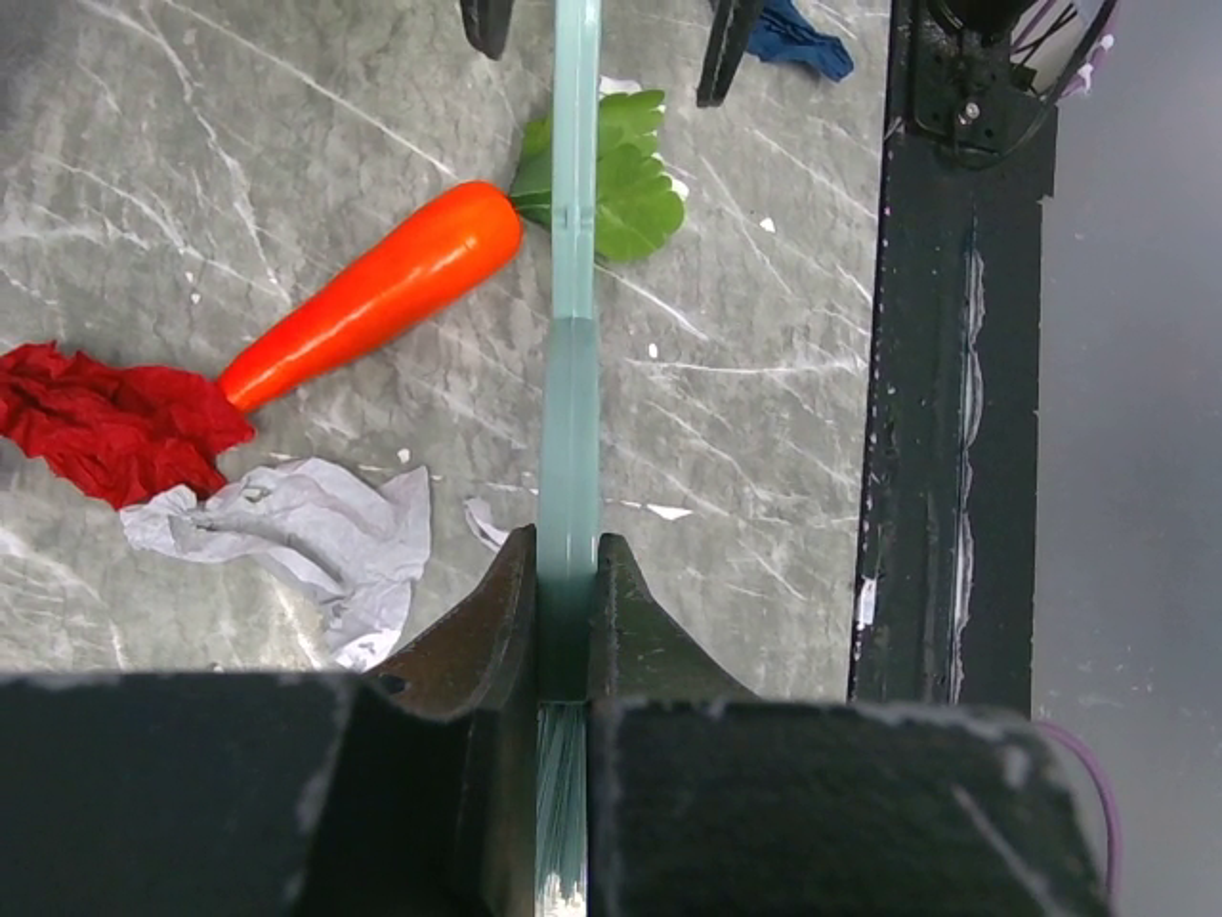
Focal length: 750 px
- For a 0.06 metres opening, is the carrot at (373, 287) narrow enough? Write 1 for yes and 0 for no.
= 1
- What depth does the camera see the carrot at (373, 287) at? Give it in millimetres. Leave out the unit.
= 342
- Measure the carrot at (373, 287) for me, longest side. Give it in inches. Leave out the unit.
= 6.2
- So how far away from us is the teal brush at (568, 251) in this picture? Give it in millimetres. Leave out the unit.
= 143
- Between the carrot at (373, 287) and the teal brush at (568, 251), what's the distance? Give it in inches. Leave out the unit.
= 8.9
